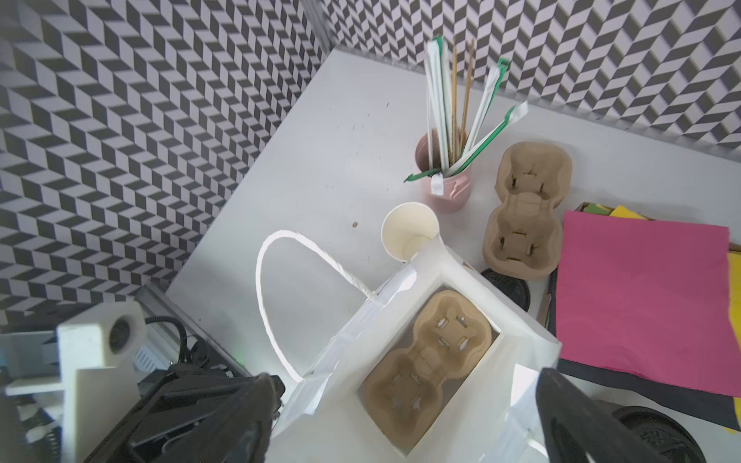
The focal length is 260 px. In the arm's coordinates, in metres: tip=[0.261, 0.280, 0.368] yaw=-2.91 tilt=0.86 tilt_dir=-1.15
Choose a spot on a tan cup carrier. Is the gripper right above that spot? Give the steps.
Tan cup carrier: pixel (432, 353)
Going straight down, the gripper lands at: (436, 359)
Offset right in the picture ≈ -0.004 m
Offset up in the picture ≈ 0.008 m
Picture right, in the arm's axes = (cos(yaw), sin(yaw)) = (cos(-2.91), sin(-2.91)) = (-0.973, -0.230)
Picture up, in the arm's axes = (-sin(yaw), cos(yaw)) = (0.230, -0.973)
Move = offset right × picture right + offset up × picture up = -0.004 × (-0.973, -0.230) + 0.008 × (0.230, -0.973) = (0.006, -0.007) m
New position = tip + move = (0.261, 0.280) + (0.006, -0.007) = (0.267, 0.273) m
Distance to move = √(0.006² + (-0.007)²) = 0.009 m
Lined up (within 0.02 m)? 0.009 < 0.02, so yes
